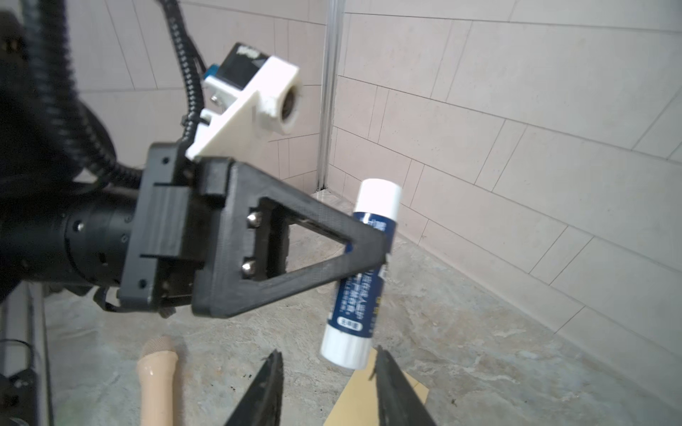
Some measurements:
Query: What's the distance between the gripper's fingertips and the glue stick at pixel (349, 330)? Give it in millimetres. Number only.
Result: 25
